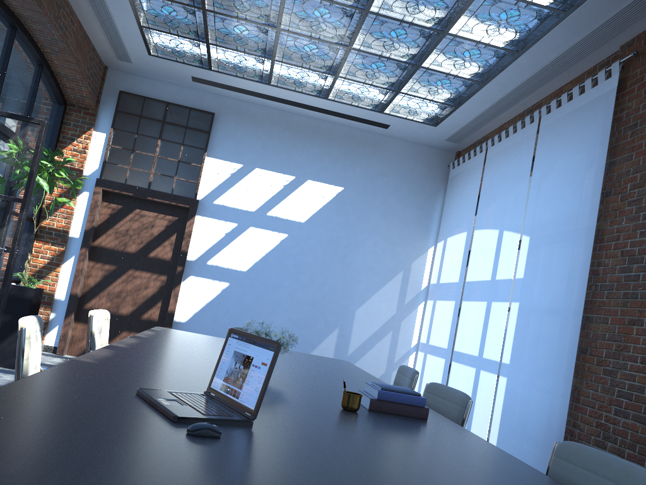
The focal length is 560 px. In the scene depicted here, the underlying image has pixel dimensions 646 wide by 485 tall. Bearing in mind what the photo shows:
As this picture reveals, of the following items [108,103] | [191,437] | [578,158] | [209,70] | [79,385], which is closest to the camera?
[191,437]

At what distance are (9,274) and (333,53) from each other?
12.9ft

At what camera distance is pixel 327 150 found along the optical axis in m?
8.25

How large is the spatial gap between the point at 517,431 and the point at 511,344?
852 millimetres

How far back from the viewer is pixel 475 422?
19.7 ft

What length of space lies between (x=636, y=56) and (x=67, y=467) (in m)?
5.17

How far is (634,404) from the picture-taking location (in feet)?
12.8

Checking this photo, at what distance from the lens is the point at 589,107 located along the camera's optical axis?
5.05 metres

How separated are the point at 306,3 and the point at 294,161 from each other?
3.09 m

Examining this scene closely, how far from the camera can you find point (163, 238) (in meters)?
7.87

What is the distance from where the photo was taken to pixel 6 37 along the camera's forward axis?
19.0ft

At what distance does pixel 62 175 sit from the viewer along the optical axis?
21.4ft

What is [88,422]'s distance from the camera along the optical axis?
4.91 feet

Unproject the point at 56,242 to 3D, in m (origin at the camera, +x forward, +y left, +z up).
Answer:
(7.54, 3.60, 0.30)

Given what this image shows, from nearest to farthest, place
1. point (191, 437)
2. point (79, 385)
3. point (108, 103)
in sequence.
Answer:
point (191, 437) < point (79, 385) < point (108, 103)

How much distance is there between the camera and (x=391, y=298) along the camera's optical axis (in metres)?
8.28

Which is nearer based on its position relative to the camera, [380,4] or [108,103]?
[380,4]

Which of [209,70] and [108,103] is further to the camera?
[108,103]

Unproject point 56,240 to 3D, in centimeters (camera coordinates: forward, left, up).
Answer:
(754, 359, 33)

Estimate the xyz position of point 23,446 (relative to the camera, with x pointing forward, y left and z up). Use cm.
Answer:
(121, 65, -39)

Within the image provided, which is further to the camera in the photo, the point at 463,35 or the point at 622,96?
the point at 463,35

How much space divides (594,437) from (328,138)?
5.50 metres

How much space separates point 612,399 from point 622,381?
16cm
